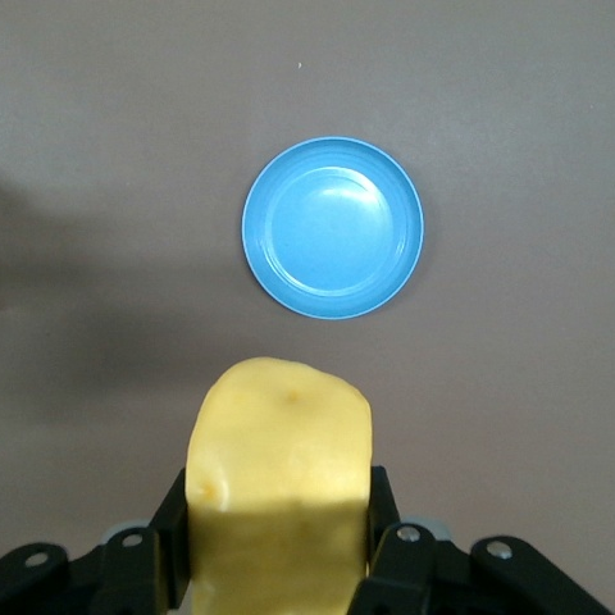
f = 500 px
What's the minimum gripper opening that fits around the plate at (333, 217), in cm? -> 19.8 cm
